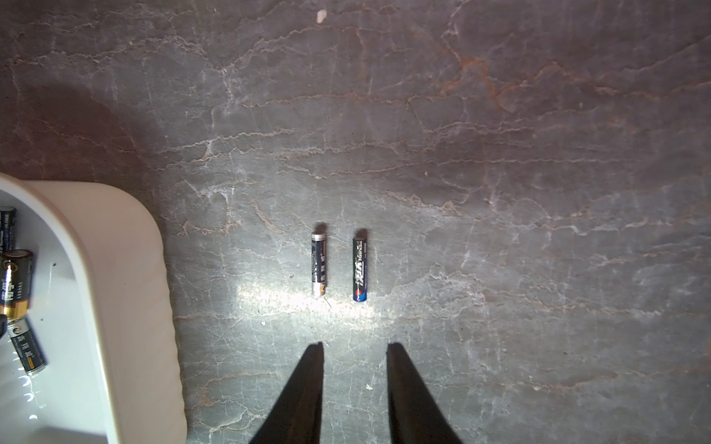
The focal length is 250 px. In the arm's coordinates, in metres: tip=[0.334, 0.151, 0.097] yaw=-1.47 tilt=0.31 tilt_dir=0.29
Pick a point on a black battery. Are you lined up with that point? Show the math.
Black battery: pixel (359, 241)
Spot straight below the gripper: (359, 277)
Offset right in the picture ≈ -0.001 m
Offset up in the picture ≈ 0.023 m
Picture right, in the arm's axes = (cos(yaw), sin(yaw)) = (cos(-1.47), sin(-1.47)) = (0.101, -0.995)
Picture up, in the arm's axes = (-sin(yaw), cos(yaw)) = (0.995, 0.101)
Move = offset right · picture right + offset up · picture up = -0.001 · (0.101, -0.995) + 0.023 · (0.995, 0.101) = (0.023, 0.003) m
New position = tip + move = (0.334, 0.151) + (0.023, 0.003) = (0.357, 0.154) m
Length of the move = √(0.023² + 0.003²) = 0.023 m
Lined up (within 0.02 m)? 0.023 ≥ 0.02, so no
